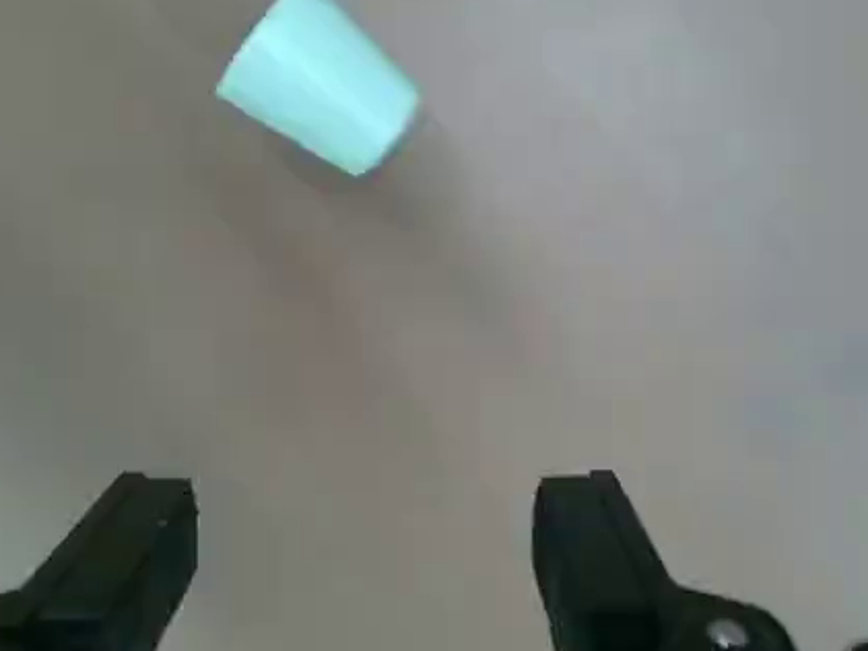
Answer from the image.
the pale grey-green tapered plastic cup near [312, 77], width
Tell me briefly. That'd be about 3.3 inches.
